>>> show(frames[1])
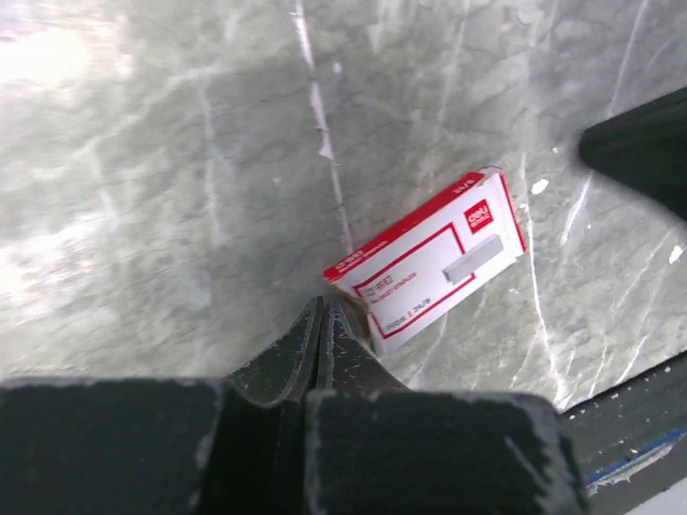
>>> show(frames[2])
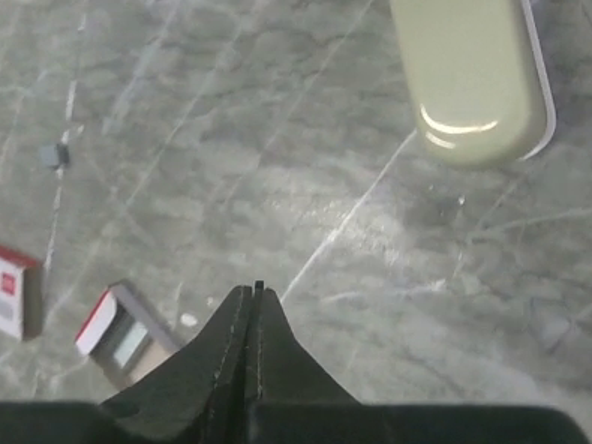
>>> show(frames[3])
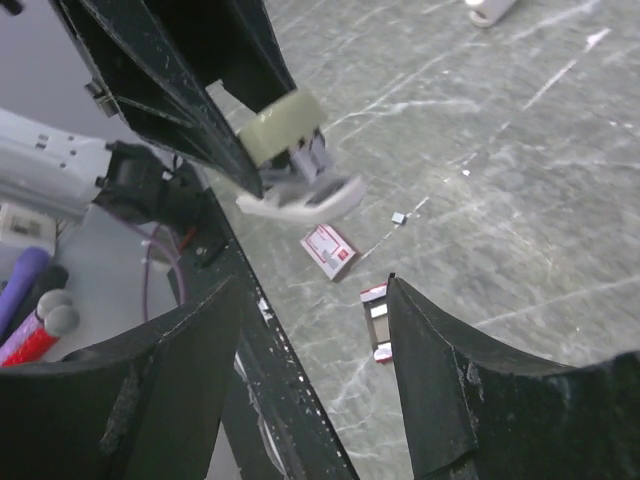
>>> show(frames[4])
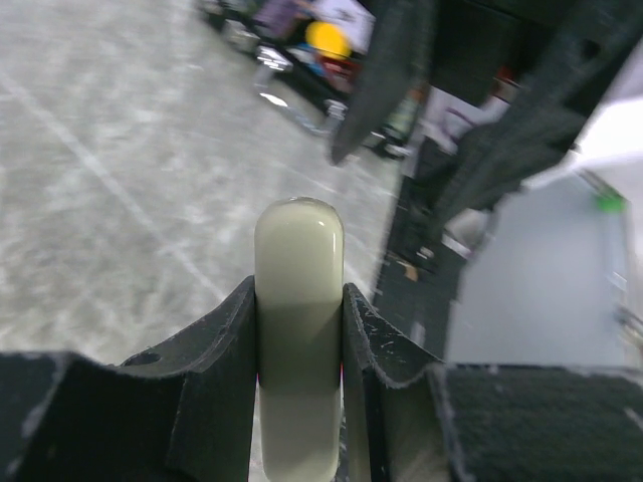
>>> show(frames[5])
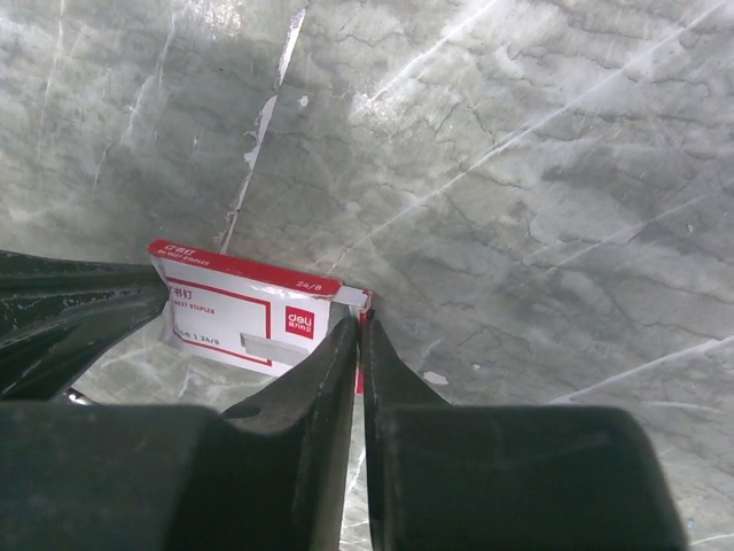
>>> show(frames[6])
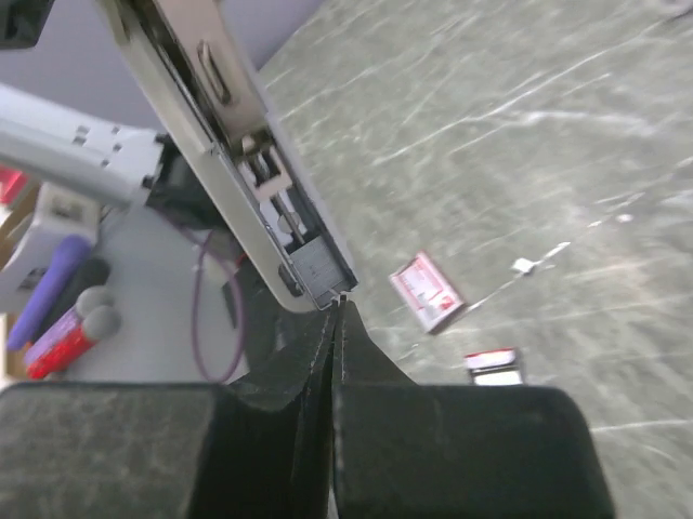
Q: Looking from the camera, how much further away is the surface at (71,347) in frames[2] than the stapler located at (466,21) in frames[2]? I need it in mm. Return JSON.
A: {"answer_mm": 149}
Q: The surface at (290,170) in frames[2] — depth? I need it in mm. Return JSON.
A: {"answer_mm": 215}
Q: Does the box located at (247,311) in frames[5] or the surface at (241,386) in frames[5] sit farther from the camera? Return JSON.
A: {"answer": "surface at (241,386) in frames[5]"}
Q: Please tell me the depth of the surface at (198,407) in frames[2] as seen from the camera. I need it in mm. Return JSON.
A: {"answer_mm": 74}
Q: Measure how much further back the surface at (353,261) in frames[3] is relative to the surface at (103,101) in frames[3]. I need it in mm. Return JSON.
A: {"answer_mm": 228}
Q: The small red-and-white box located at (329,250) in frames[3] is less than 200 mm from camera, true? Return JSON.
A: {"answer": false}
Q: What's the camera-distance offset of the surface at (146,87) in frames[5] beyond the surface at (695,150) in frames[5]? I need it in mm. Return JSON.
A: {"answer_mm": 33}
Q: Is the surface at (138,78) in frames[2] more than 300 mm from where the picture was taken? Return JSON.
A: {"answer": false}
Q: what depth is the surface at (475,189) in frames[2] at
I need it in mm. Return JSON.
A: {"answer_mm": 187}
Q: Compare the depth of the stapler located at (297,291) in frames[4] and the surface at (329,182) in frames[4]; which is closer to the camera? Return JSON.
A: {"answer": "stapler located at (297,291) in frames[4]"}
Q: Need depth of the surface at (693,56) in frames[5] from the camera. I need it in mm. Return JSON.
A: {"answer_mm": 92}
